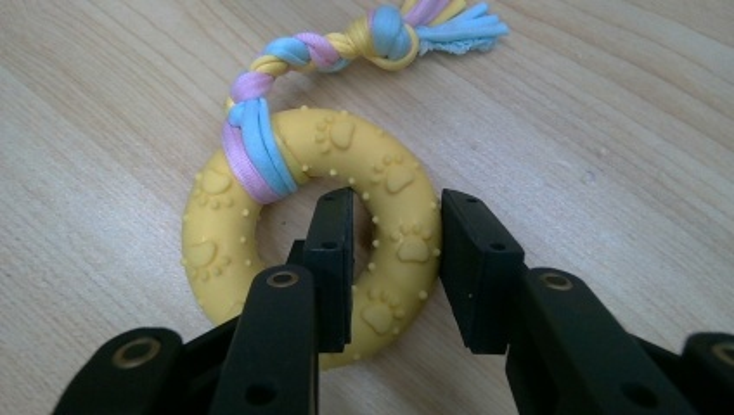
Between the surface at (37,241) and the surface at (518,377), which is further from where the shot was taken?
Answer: surface at (37,241)
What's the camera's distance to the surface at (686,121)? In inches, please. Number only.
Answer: 4.9
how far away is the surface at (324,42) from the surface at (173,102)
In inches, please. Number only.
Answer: 2.1
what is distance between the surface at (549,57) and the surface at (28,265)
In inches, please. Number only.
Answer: 7.1
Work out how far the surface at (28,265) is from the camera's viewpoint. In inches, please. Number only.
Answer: 4.5
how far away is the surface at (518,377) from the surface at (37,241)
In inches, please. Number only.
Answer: 5.5
